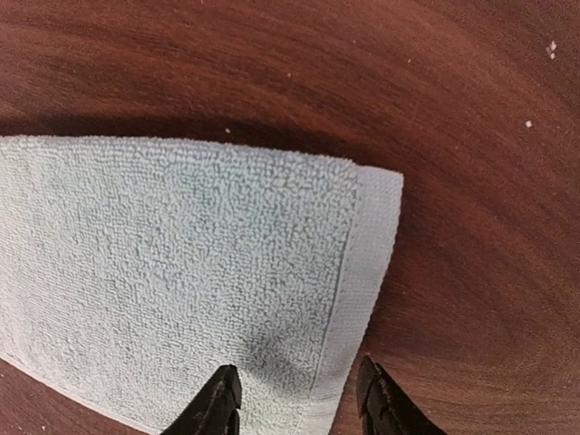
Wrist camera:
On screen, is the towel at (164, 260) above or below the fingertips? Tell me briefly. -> The towel at (164, 260) appears above the fingertips in the photo.
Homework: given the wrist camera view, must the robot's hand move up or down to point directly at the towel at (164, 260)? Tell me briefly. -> Up, in the camera frame.
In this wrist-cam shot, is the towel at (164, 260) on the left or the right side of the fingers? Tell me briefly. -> Left.
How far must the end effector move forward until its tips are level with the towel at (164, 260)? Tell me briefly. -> Roughly 1.7 centimetres ahead of the tips.
